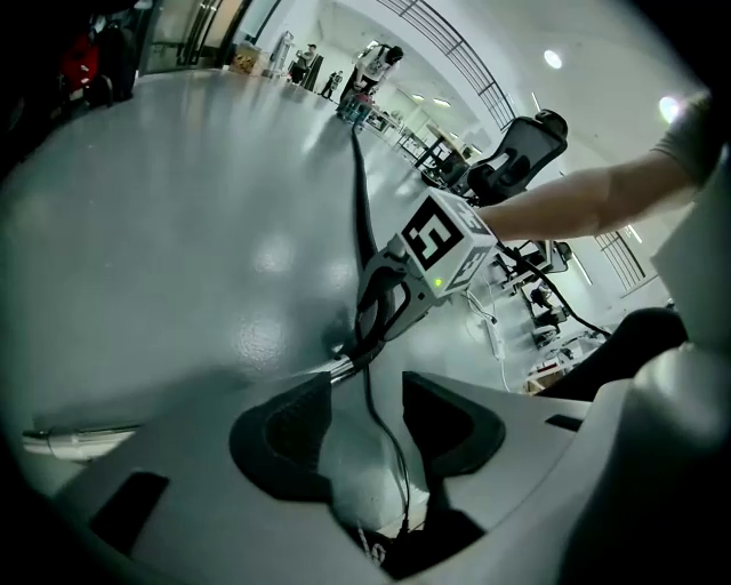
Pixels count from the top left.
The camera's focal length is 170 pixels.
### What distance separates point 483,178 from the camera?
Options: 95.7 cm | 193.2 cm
95.7 cm

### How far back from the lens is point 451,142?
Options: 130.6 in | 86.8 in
86.8 in

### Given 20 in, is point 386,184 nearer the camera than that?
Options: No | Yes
No

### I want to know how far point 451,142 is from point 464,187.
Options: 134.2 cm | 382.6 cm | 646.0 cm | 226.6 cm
226.6 cm

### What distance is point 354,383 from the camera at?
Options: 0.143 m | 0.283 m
0.283 m

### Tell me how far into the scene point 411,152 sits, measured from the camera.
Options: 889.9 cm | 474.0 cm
474.0 cm

